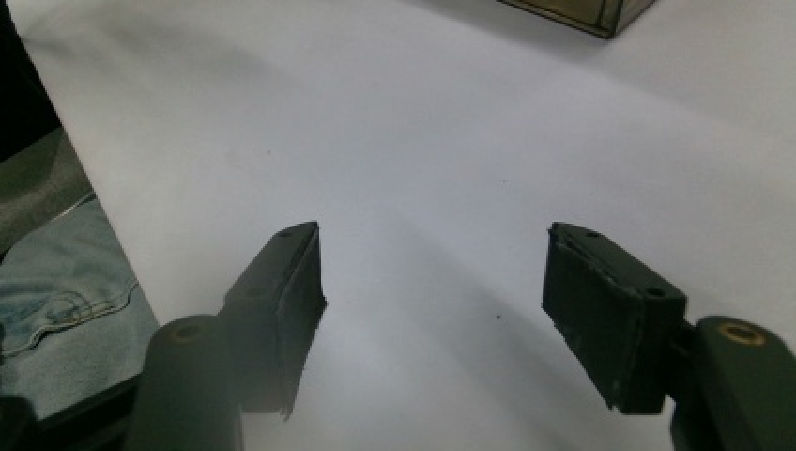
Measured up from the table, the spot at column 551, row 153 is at 0 cm.
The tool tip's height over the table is 3 cm.
